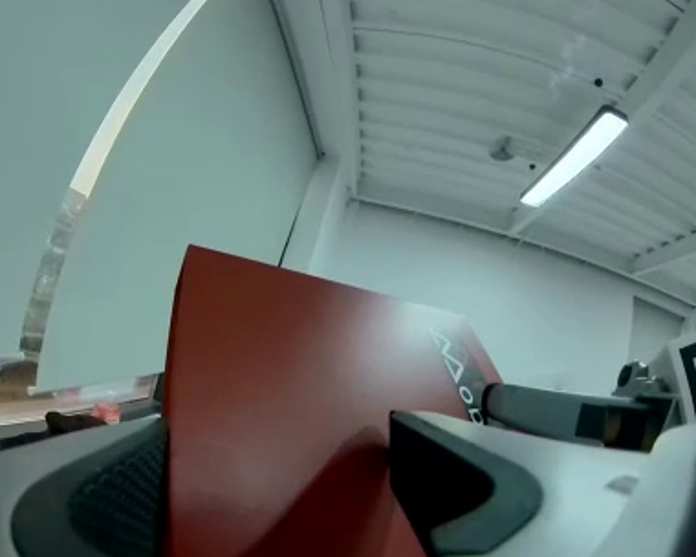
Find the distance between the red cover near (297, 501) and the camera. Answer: 3.5in
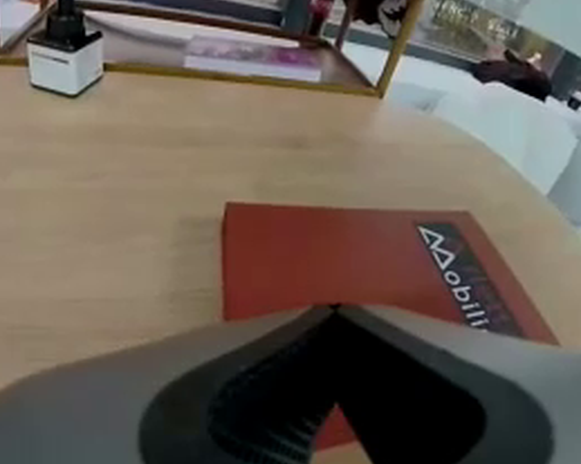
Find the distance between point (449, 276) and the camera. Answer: 10.3in
